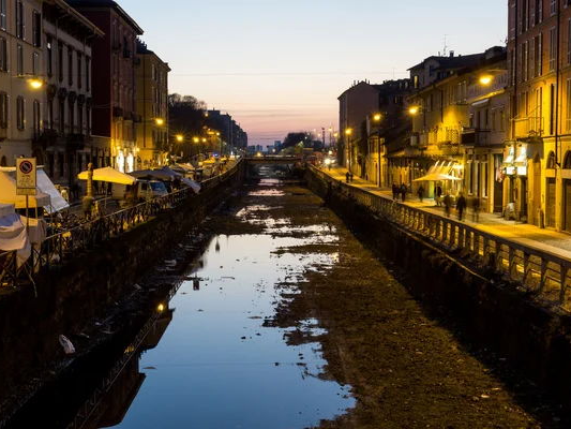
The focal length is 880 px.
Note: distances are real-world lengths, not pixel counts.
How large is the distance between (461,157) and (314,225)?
10884 millimetres

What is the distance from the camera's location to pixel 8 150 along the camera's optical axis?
151 ft

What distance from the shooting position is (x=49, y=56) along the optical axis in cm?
5561

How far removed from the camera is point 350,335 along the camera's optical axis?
22.2 m

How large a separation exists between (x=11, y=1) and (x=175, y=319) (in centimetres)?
2701

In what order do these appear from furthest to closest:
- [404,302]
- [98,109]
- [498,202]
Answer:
1. [98,109]
2. [498,202]
3. [404,302]

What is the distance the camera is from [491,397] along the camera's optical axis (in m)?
16.2

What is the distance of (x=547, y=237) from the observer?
1348 inches

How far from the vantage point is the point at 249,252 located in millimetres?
43635

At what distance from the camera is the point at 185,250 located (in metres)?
44.9

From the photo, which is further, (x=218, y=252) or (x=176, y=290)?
(x=218, y=252)

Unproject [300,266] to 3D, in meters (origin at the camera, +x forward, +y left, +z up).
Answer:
(37.14, -0.63, -2.19)

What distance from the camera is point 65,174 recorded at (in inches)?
2374

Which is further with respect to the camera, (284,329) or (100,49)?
(100,49)

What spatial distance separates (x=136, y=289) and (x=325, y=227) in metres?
29.1

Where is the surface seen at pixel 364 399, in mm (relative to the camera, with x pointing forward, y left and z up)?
(16444, -1479, -3449)

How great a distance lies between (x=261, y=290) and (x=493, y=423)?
54.7 ft

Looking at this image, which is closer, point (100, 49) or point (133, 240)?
point (133, 240)

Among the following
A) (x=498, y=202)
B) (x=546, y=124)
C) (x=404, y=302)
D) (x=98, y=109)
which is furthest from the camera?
(x=98, y=109)

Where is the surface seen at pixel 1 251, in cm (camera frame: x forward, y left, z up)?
(1862, 603, -79)

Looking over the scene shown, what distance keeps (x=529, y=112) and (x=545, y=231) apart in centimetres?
749

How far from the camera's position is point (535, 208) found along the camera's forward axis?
134 feet

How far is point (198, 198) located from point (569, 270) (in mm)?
46493
